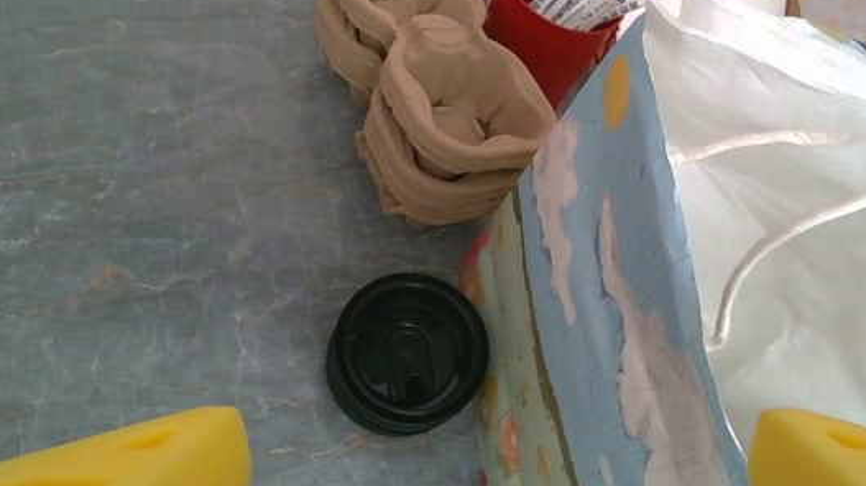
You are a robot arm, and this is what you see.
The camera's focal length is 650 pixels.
- gripper approach distance the red bucket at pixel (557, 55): 16.1 in
- left or right from the jaws to the red bucket: right
- the black lid left-right offset relative to the gripper: 2.1 in left
- measured depth of the black lid: 15.1 in
